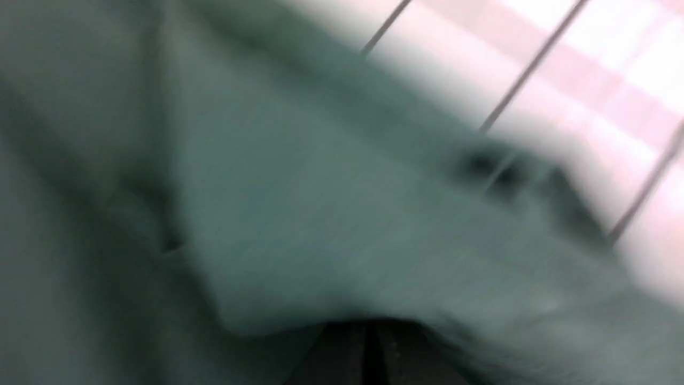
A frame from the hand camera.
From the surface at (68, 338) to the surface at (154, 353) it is 22 millimeters.
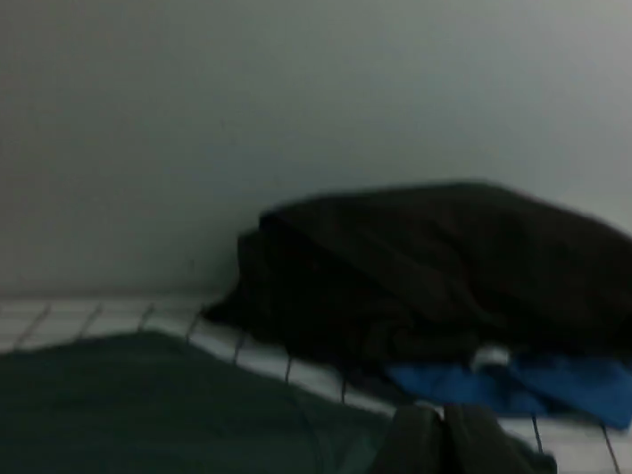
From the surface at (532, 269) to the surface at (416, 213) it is 100 millimeters.
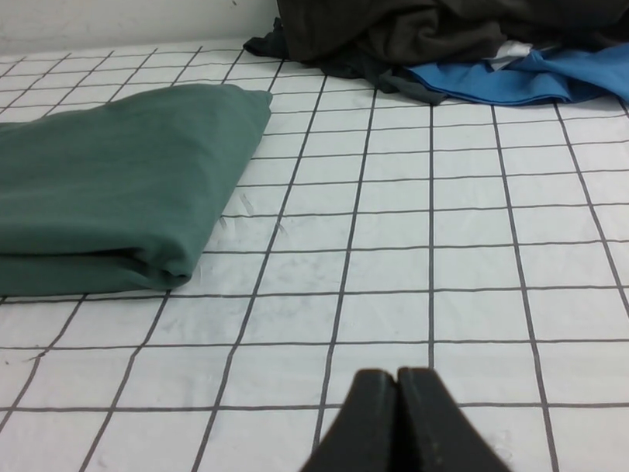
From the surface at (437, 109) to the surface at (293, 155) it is 120 millimeters.
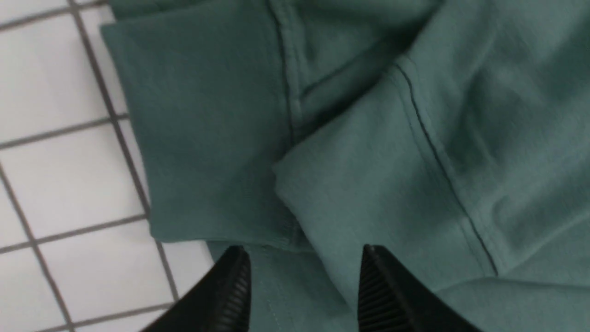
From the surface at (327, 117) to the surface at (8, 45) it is 115 millimeters.
